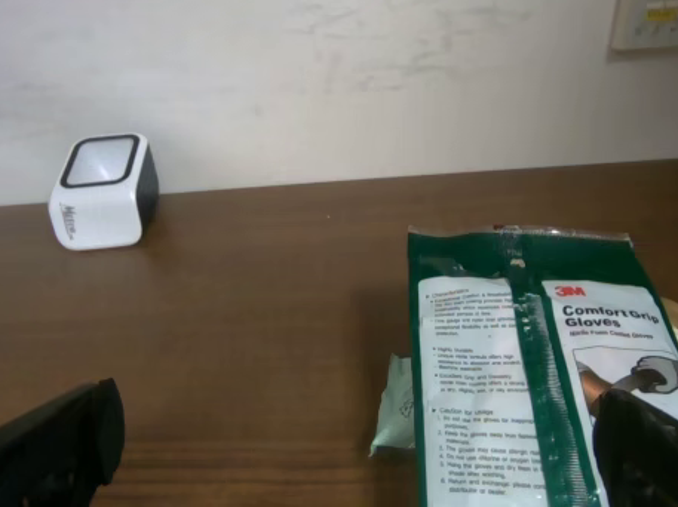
What is the separation between the fingertips and the packet at column 539, row 323? Report lengths in m. 0.192 m.
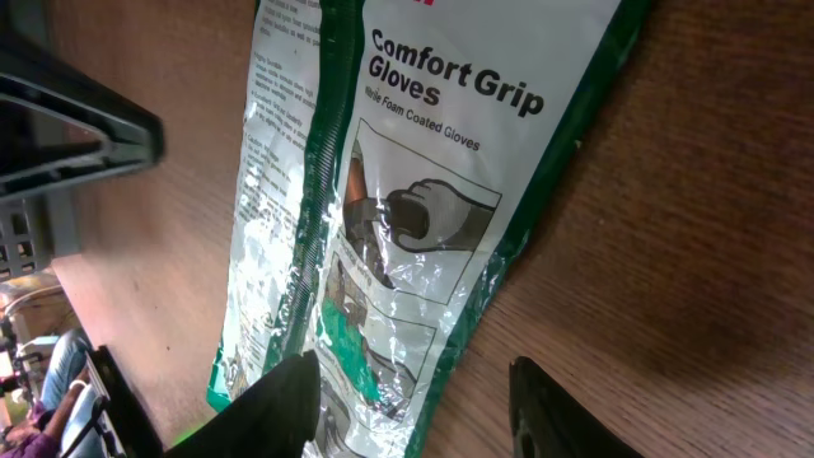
What is the separation between the fingertips and the packet? Report lengths in m. 0.069 m.
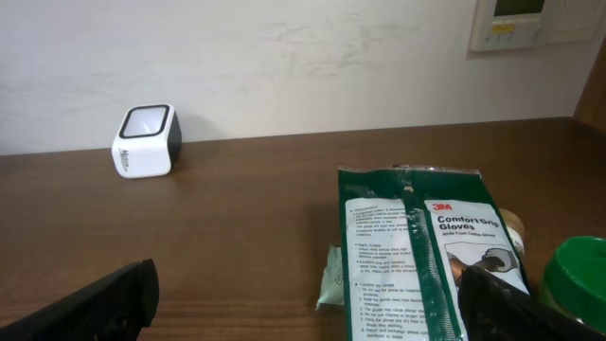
What is the separation between the fingertips and the packet at column 423, row 230? Report lengths in m. 0.192 m.
